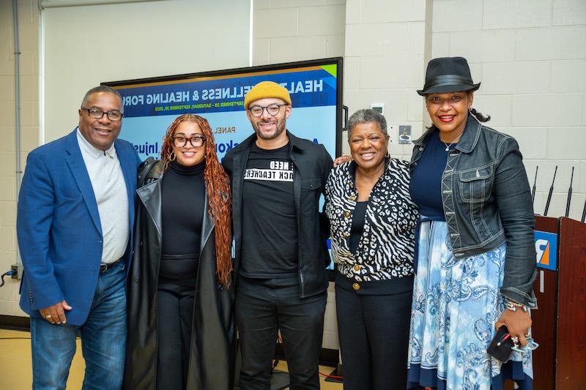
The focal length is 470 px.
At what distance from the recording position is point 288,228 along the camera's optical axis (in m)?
2.22

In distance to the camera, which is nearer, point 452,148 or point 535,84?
point 452,148

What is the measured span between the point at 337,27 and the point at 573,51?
163 cm

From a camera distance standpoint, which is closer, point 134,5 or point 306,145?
point 306,145

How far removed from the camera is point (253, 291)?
221 centimetres

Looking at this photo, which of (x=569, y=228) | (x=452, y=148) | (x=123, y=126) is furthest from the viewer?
(x=123, y=126)

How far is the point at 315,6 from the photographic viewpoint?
3.65 m

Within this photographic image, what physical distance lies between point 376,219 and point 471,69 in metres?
1.90

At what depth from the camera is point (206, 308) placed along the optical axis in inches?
86.4

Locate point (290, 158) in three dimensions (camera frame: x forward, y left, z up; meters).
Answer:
(2.26, 0.01, 0.17)

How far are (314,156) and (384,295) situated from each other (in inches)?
29.6

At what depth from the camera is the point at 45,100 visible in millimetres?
4422

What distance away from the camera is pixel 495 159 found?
1.68 meters

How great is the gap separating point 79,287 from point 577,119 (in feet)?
10.4

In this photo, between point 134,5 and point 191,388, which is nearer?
point 191,388

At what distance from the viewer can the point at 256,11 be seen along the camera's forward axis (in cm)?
380

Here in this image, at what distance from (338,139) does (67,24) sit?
9.48 ft

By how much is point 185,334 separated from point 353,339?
80cm

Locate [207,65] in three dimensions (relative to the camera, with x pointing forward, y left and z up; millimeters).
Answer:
(3949, 711, 1080)

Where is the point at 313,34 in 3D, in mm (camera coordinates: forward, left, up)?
(3662, -161, 1239)

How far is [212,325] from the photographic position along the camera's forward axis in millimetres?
2213

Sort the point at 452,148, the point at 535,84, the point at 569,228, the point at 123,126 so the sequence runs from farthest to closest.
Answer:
the point at 123,126, the point at 535,84, the point at 569,228, the point at 452,148

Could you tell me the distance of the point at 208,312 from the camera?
2.20 meters
